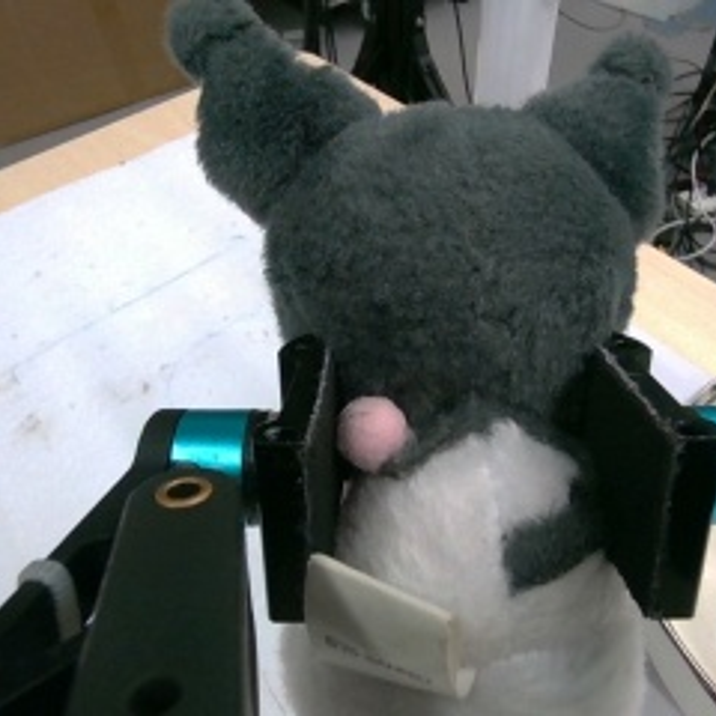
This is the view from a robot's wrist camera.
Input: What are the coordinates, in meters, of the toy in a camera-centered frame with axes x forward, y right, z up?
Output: (0.075, 0.007, 0.016)
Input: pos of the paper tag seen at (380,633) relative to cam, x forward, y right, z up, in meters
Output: (0.070, -0.001, -0.030)
